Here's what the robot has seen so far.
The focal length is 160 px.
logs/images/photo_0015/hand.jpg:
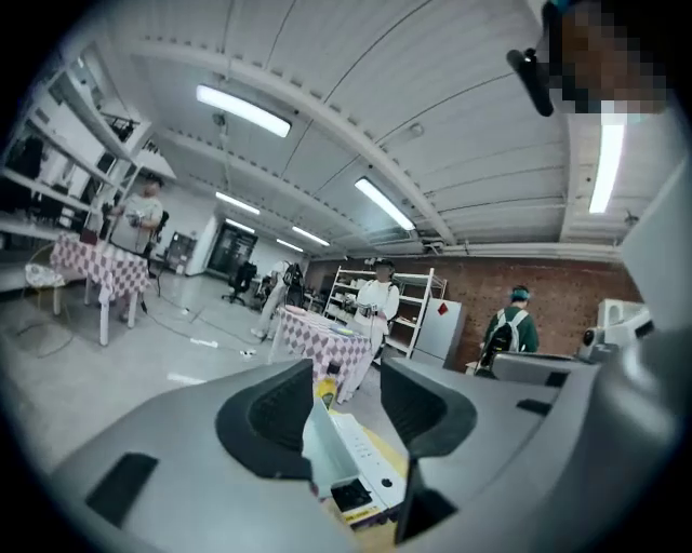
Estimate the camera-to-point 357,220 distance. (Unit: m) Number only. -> 3.58
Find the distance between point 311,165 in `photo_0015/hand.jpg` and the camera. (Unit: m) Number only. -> 2.20
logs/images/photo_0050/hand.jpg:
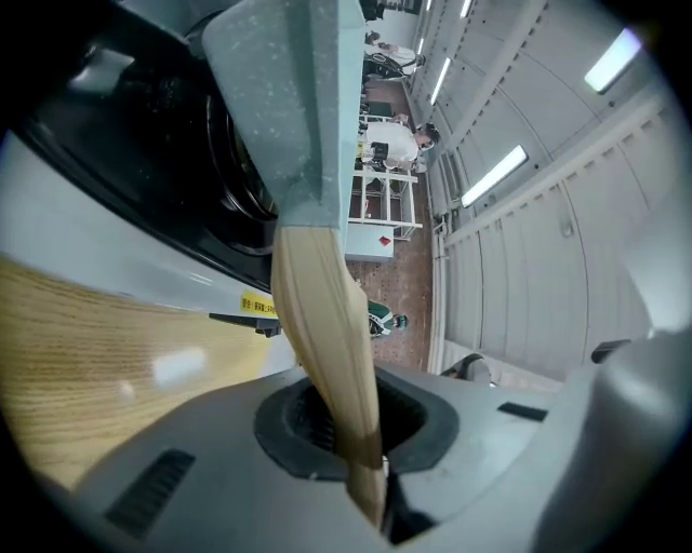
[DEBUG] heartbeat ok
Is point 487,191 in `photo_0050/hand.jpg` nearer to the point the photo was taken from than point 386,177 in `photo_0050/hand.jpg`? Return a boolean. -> true
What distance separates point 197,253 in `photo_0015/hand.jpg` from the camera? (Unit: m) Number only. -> 3.80
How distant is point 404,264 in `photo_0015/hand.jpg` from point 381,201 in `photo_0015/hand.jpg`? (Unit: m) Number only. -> 1.84
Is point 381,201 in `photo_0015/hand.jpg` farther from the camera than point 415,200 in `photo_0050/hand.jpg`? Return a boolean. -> false
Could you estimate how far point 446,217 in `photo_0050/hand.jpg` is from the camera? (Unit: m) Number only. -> 2.58
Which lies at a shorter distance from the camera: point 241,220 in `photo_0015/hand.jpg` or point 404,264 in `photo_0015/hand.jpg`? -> point 404,264 in `photo_0015/hand.jpg`
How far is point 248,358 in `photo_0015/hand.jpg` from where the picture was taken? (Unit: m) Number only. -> 1.64
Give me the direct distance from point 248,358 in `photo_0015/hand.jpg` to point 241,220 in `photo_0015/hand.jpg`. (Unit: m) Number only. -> 4.37
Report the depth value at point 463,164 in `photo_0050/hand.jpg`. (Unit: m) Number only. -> 2.20
